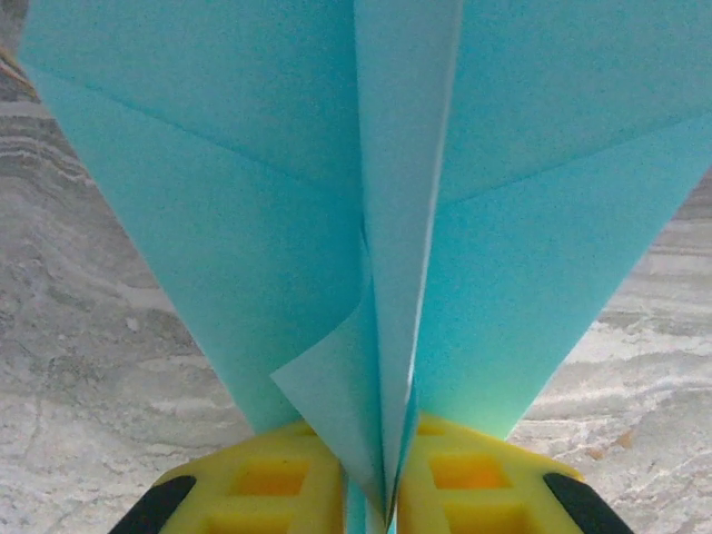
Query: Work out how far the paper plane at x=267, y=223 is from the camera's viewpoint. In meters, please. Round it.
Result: From where the picture was taken, the paper plane at x=267, y=223 is about 0.07 m away.
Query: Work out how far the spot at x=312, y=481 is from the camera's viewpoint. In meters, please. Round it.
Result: From where the picture was taken, the spot at x=312, y=481 is about 0.06 m away.
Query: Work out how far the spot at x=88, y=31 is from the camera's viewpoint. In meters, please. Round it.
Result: From where the picture was taken, the spot at x=88, y=31 is about 0.07 m away.
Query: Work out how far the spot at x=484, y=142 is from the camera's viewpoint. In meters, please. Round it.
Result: From where the picture was taken, the spot at x=484, y=142 is about 0.07 m away.
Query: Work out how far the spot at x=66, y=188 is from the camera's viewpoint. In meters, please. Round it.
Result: From where the picture was taken, the spot at x=66, y=188 is about 0.08 m away.
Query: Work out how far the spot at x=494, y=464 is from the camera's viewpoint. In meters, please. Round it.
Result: From where the picture was taken, the spot at x=494, y=464 is about 0.07 m away.
